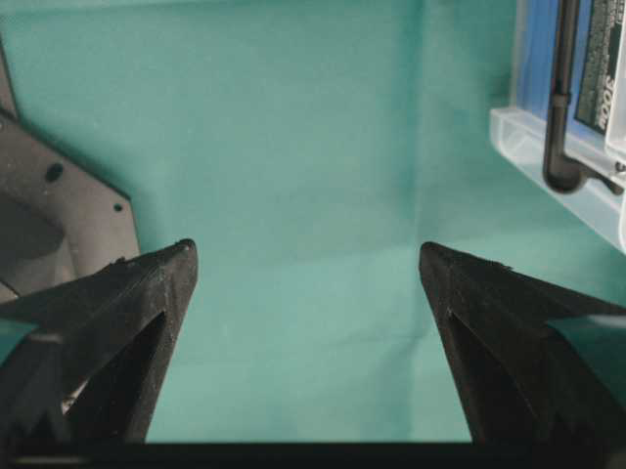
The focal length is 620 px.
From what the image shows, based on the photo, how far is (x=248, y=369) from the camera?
0.461 meters

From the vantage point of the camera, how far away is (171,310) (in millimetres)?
148

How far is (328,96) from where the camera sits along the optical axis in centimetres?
38.4

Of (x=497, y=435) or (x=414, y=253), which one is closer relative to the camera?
(x=497, y=435)

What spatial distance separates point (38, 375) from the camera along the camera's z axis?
0.091 metres

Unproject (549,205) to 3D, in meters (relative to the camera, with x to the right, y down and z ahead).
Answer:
(0.174, -0.017, 0.439)

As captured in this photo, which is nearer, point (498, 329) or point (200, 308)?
point (498, 329)

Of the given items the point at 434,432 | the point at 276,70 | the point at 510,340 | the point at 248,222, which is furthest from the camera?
the point at 434,432

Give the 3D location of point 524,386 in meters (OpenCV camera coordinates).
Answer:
(0.036, 0.026, 0.102)

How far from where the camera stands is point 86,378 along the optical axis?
10.3 centimetres

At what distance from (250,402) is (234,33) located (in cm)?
27.0

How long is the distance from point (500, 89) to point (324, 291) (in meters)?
0.179

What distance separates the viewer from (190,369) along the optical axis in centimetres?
45.4

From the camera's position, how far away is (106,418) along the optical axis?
0.127 m

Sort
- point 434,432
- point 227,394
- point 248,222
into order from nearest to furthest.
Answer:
point 248,222
point 227,394
point 434,432

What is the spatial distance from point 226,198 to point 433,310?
26.4cm

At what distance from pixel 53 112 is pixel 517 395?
12.59 inches

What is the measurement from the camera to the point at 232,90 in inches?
14.71

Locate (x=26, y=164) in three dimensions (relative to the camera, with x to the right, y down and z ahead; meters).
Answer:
(-0.159, -0.038, 0.357)

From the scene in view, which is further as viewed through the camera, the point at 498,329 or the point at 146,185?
the point at 146,185

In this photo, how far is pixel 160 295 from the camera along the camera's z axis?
13.8 centimetres

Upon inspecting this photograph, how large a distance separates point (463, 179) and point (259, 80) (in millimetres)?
153

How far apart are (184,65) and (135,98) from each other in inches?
1.37
